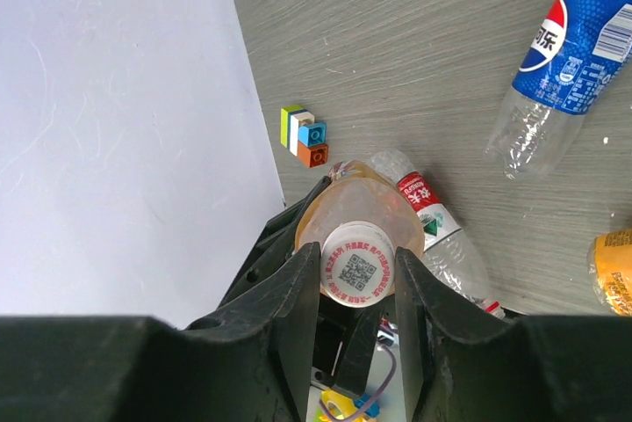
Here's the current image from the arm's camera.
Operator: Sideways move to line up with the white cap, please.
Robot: 0.1cm to the right
